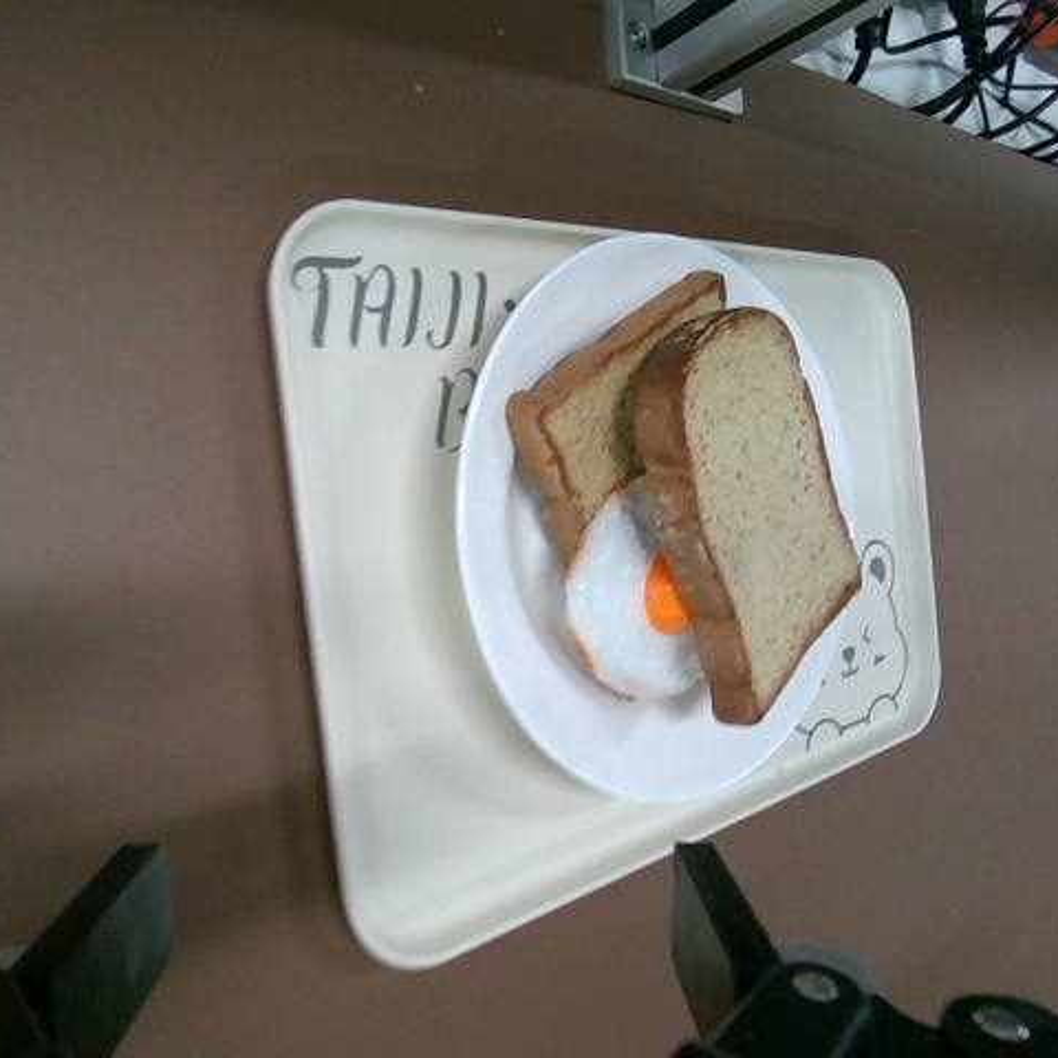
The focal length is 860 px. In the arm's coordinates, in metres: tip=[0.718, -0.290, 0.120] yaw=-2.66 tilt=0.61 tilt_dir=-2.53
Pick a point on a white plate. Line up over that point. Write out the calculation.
White plate: pixel (642, 750)
Spot straight below the gripper: (220, 737)
Offset right in the picture ≈ 0.161 m
Offset up in the picture ≈ -0.026 m
Picture right, in the arm's axes = (cos(yaw), sin(yaw)) = (cos(-2.66), sin(-2.66)) = (-0.886, -0.463)
Picture up, in the arm's axes = (-sin(yaw), cos(yaw)) = (0.463, -0.886)
Move = offset right × picture right + offset up × picture up = 0.161 × (-0.886, -0.463) + (-0.026) × (0.463, -0.886) = (-0.155, -0.052) m
Goal = tip + move = (0.718, -0.290) + (-0.155, -0.052) = (0.563, -0.342) m
Length of the move = √((-0.155)² + (-0.052)²) = 0.163 m
Lined up already (within 0.02 m)? 0.163 ≥ 0.02, so no
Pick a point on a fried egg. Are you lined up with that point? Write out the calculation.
Fried egg: pixel (629, 618)
Spot straight below the gripper: (220, 737)
Offset right in the picture ≈ 0.145 m
Offset up in the picture ≈ 0.029 m
Picture right, in the arm's axes = (cos(yaw), sin(yaw)) = (cos(-2.66), sin(-2.66)) = (-0.886, -0.463)
Picture up, in the arm's axes = (-sin(yaw), cos(yaw)) = (0.463, -0.886)
Move = offset right × picture right + offset up × picture up = 0.145 × (-0.886, -0.463) + 0.029 × (0.463, -0.886) = (-0.115, -0.093) m
Goal = tip + move = (0.718, -0.290) + (-0.115, -0.093) = (0.603, -0.383) m
Length of the move = √((-0.115)² + (-0.093)²) = 0.148 m
Lined up (within 0.02 m)? 0.148 ≥ 0.02, so no
